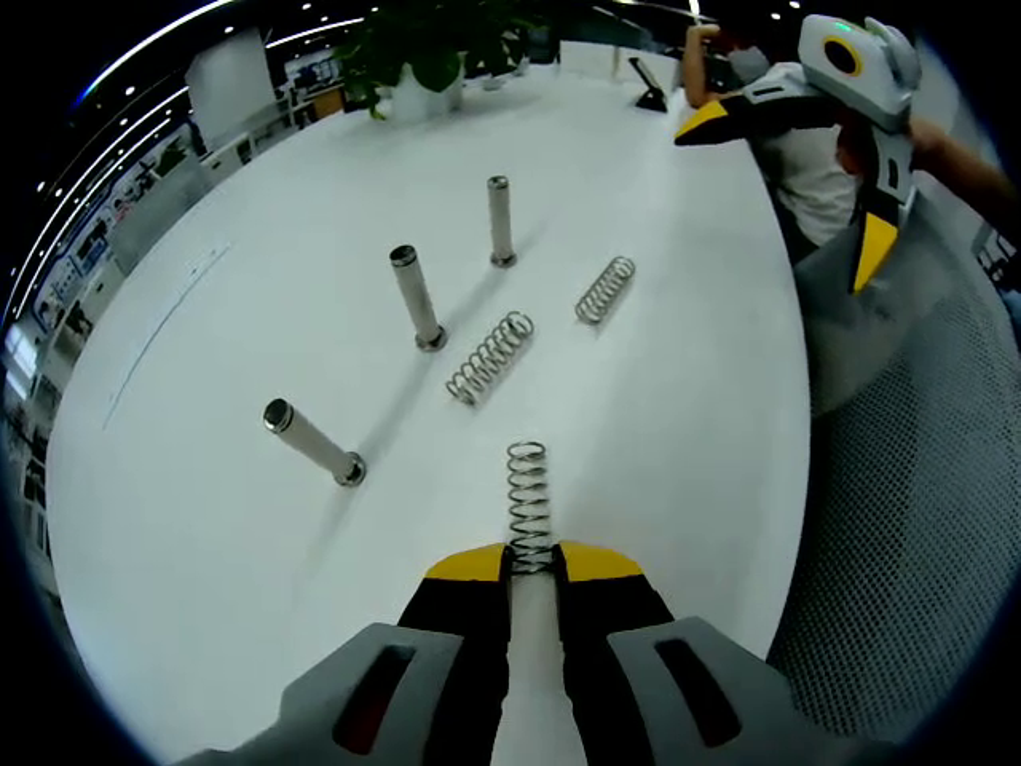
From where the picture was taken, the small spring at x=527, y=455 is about 15 centimeters away.
